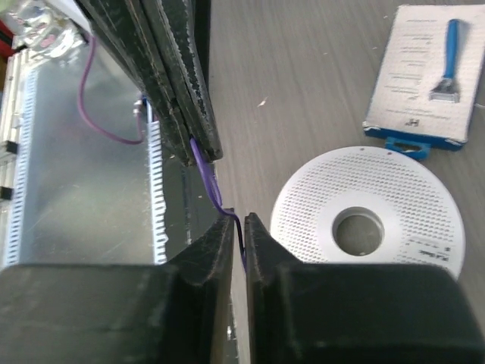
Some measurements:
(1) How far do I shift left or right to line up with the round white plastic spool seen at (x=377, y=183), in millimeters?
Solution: 152mm to the right.
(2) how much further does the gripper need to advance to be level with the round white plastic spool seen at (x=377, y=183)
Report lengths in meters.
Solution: Approx. 0.129m.
